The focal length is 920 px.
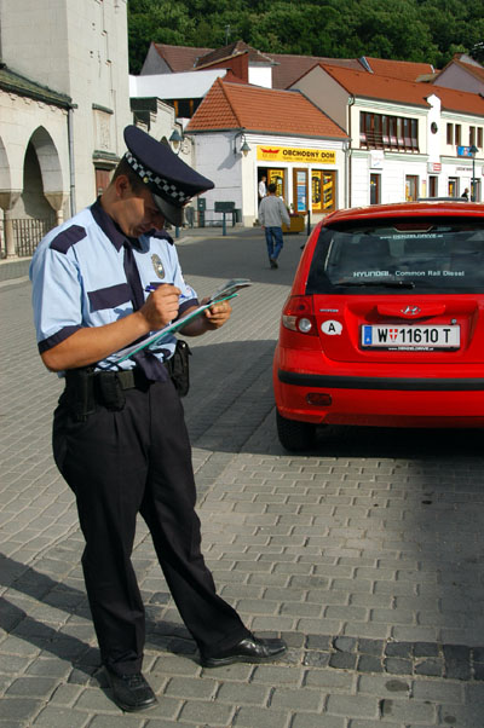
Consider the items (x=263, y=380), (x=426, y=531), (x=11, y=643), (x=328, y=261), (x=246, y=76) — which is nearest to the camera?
(x=11, y=643)

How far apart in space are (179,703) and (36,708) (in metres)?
0.47

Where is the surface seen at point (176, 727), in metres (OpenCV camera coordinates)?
(-0.21, 1.16, 2.91)

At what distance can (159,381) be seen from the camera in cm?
299

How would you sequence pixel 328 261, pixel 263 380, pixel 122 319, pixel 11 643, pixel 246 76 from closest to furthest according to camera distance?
pixel 122 319, pixel 11 643, pixel 328 261, pixel 263 380, pixel 246 76

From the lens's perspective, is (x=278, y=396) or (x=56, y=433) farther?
(x=278, y=396)

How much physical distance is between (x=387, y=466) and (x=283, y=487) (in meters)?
0.80

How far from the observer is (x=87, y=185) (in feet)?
99.3

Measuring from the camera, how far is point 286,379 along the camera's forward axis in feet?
18.9

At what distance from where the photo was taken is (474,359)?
5414 mm

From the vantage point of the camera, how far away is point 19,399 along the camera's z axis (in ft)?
26.7

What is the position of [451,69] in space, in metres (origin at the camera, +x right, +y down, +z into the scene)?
(17.16, -24.08, 74.88)

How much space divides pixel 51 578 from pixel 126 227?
1.93m

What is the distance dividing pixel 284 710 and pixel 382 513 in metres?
2.05

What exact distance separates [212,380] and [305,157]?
139 feet

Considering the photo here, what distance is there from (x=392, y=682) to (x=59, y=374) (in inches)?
61.1

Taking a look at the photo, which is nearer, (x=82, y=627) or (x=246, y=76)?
(x=82, y=627)

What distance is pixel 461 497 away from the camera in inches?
201

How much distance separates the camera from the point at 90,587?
304cm

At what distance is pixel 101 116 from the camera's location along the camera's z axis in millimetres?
31547

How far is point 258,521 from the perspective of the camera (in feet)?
15.8

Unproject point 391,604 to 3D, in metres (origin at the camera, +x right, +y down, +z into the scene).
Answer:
(0.62, 0.99, 3.78)

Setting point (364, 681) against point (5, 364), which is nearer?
point (364, 681)
